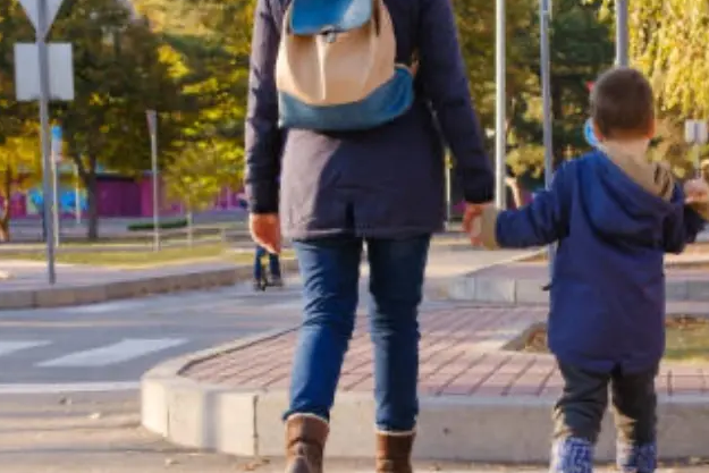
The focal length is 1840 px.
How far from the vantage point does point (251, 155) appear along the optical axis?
19.4 ft

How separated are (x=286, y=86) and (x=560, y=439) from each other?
1.40 metres

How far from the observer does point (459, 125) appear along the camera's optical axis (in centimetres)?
572

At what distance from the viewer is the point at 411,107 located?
5.72 meters

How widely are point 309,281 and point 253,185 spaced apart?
14.7 inches

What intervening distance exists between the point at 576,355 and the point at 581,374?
0.24ft

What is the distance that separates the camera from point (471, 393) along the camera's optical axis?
7.74 meters

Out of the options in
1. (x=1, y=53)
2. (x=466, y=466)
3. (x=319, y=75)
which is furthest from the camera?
(x=1, y=53)

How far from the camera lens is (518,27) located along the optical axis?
55.1 metres

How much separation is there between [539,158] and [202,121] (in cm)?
1424

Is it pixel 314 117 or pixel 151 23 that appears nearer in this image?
pixel 314 117

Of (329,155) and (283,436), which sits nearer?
(329,155)

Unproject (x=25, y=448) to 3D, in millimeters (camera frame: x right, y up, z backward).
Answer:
(-1431, -924, -8054)

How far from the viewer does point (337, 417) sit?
293 inches

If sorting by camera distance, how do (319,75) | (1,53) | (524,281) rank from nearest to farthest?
1. (319,75)
2. (524,281)
3. (1,53)

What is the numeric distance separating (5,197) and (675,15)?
39052 mm

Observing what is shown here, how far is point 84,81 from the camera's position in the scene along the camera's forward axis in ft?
176

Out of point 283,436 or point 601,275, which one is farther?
point 283,436

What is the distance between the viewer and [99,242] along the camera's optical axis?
165ft

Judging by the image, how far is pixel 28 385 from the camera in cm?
1114

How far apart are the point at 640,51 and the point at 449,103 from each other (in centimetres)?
2072

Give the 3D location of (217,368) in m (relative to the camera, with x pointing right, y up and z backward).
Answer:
(-0.68, -0.66, -9.18)

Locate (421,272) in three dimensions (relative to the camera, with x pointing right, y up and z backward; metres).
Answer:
(0.22, -0.12, -6.00)
